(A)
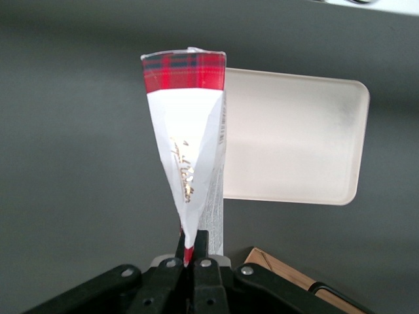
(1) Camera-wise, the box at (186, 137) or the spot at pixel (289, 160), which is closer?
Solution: box at (186, 137)
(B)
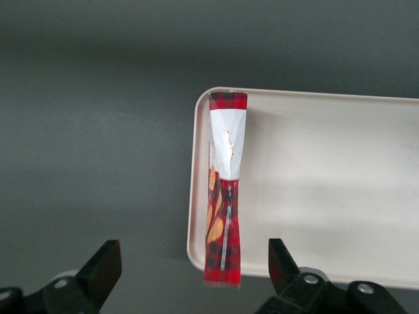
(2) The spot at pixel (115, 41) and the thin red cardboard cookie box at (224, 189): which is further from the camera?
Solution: spot at pixel (115, 41)
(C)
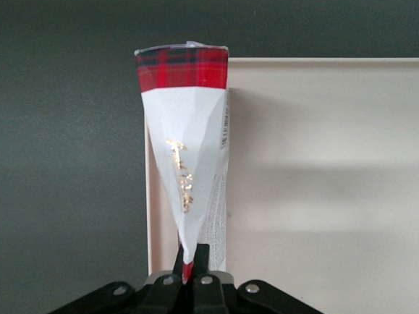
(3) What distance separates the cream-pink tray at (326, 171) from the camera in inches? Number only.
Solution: 9.4
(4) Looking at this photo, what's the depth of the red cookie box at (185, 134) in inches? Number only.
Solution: 5.0
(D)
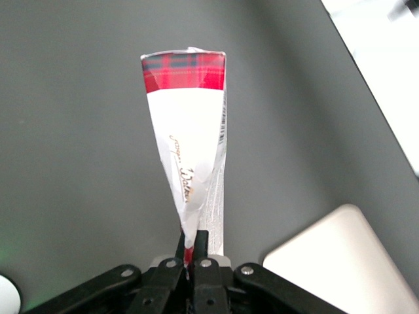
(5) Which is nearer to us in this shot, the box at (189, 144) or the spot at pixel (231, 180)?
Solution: box at (189, 144)
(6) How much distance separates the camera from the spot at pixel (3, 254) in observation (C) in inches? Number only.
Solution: 9.9
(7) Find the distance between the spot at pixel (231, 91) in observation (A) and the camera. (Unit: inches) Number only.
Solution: 20.4
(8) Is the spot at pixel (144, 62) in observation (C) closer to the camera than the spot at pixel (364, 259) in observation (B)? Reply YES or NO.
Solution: YES
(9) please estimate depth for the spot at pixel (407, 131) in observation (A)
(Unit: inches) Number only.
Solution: 21.7
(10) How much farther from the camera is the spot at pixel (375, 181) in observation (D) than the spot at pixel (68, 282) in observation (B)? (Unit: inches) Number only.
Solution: 19.1
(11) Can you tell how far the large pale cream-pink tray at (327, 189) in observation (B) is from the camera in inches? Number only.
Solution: 14.3
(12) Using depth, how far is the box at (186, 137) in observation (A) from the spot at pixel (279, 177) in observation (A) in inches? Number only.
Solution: 17.6
